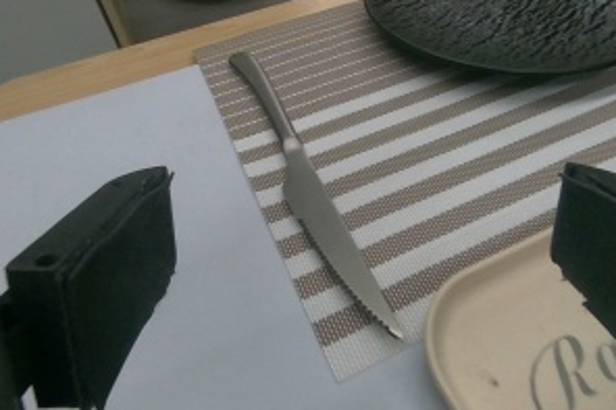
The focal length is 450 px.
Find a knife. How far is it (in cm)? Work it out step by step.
Pixel: (306, 192)
Edge pixels: (292, 209), (325, 192)
Span in pixels = sqrt((325 - 292)**2 + (209 - 192)**2) = 37 px
True span ~ 1.9 cm
Distance = focal length * true span / span in pixels = 450 * 1.9 / 37 = 23.1 cm
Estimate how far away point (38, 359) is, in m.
0.062
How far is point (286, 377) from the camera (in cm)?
17.3
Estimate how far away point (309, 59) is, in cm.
32.8
